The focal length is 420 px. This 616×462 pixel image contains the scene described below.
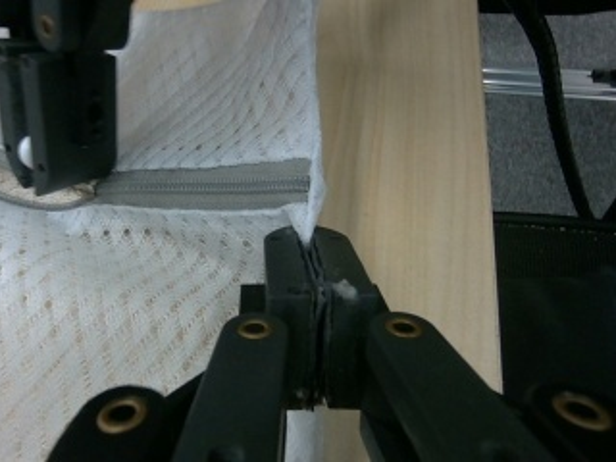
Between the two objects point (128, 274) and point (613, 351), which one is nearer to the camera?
point (128, 274)

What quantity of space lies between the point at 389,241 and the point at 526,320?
0.334 feet

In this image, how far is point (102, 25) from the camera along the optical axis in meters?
0.094

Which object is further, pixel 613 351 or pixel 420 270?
pixel 613 351

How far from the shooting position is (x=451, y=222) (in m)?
0.142

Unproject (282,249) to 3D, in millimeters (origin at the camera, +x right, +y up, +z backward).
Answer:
(-6, -4, -88)

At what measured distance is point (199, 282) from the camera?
117mm

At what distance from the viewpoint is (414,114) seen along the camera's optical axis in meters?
0.165

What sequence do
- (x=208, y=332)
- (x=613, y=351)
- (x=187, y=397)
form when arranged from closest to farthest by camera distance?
(x=187, y=397) < (x=208, y=332) < (x=613, y=351)

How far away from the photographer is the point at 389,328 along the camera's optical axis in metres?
0.069

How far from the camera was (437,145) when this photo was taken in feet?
0.519

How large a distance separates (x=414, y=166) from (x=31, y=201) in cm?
13.9

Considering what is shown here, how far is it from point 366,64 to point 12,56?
130mm

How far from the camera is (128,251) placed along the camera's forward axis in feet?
0.413

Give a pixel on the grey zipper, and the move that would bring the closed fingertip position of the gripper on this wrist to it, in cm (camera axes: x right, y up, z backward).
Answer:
(208, 181), offset (-3.2, 2.4, -2.2)

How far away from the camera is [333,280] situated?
76 mm

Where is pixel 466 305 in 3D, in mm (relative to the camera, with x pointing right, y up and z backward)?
(46, -22, -128)

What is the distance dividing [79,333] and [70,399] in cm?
1.7
